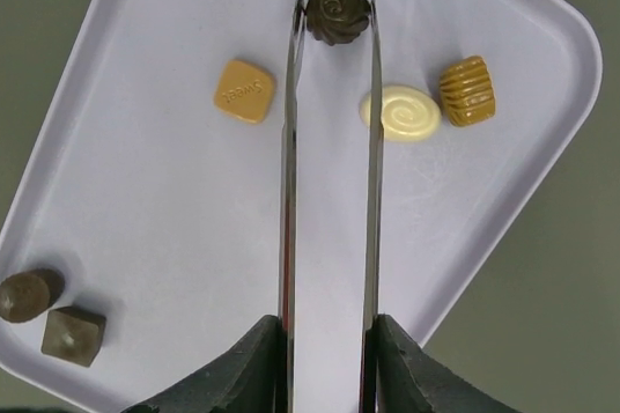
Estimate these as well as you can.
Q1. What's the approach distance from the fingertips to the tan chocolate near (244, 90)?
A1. 119 millimeters.

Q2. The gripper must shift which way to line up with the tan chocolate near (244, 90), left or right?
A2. Left.

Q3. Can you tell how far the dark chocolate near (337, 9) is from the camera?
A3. 191 millimeters.

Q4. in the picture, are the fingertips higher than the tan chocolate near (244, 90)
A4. No.

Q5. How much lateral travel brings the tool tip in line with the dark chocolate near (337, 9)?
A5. 3 millimeters to the right.

